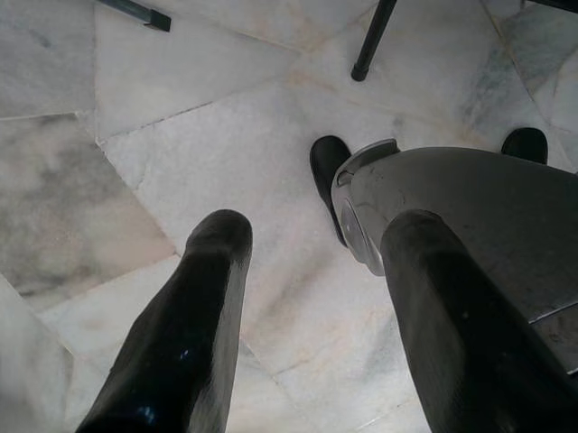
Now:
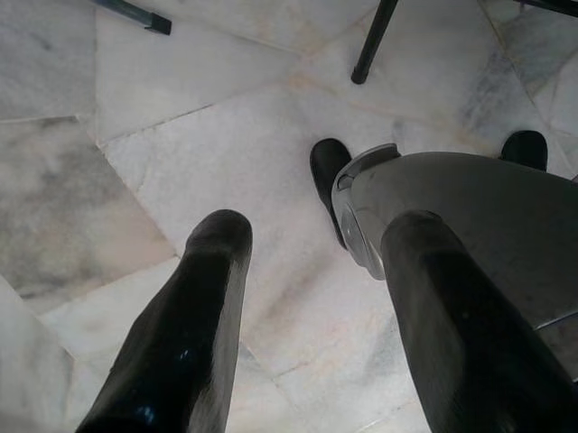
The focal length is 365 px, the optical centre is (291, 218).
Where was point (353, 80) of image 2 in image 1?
[353, 77]
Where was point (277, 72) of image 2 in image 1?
[277, 69]
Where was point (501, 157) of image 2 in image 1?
[502, 153]
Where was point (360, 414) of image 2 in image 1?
[360, 412]
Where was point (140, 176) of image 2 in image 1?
[139, 174]
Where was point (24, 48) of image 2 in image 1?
[23, 45]
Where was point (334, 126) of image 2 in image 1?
[334, 123]
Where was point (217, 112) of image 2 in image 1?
[216, 109]
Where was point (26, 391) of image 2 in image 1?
[26, 389]
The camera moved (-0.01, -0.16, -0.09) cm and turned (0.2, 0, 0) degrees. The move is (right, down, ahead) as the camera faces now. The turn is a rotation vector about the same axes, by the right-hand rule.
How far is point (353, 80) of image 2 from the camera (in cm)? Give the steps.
In image 1: (353, 77)
Lens distortion: small
Corrected for the turn = (353, 77) rotated by (-0.2, 0, 0) degrees = (353, 78)
Disparity in y = 78 − 80 = -2 px, too small to triangulate
Depth ≈ 55.6 cm
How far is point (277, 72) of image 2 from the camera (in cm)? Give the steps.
In image 1: (277, 69)
Lens distortion: small
Corrected for the turn = (277, 69) rotated by (-0.2, 0, 0) degrees = (277, 70)
Disparity in y = 70 − 72 = -2 px, too small to triangulate
Depth ≈ 55.7 cm
